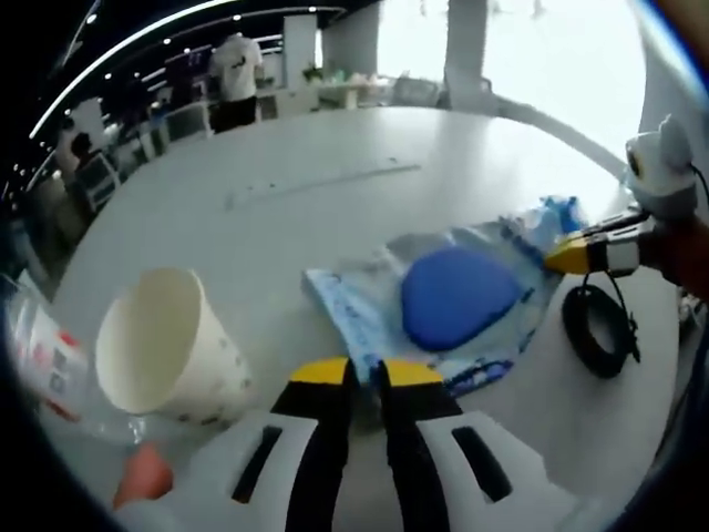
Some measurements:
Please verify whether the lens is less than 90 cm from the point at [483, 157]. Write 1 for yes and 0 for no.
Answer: 1
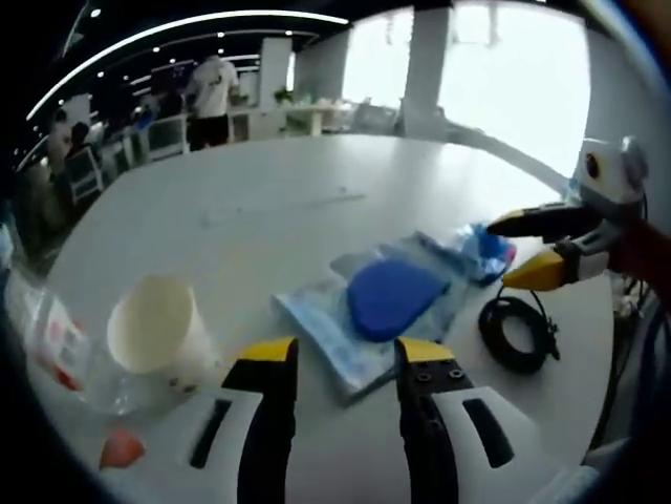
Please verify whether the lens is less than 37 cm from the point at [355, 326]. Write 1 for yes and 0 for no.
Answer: 1
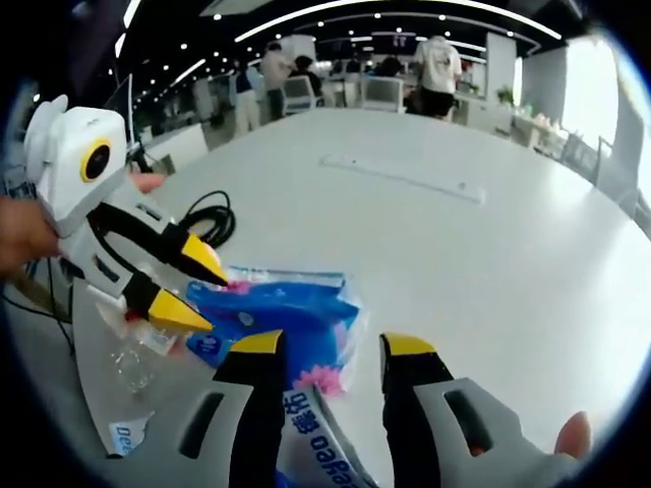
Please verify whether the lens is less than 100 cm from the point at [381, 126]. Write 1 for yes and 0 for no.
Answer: 1
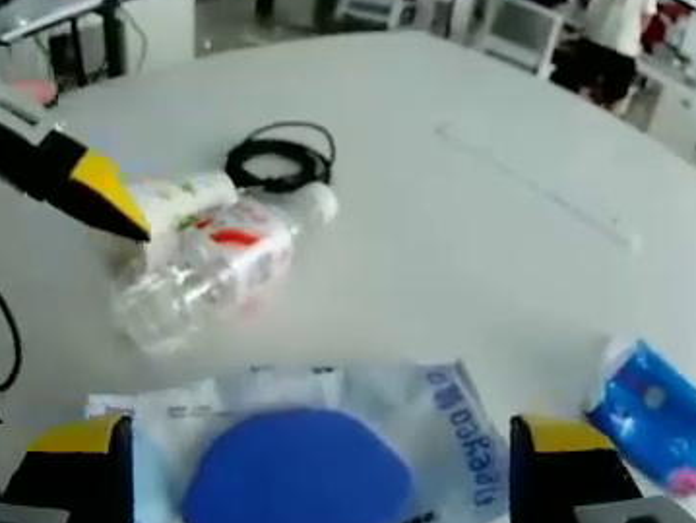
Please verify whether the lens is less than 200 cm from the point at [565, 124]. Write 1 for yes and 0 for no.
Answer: 1
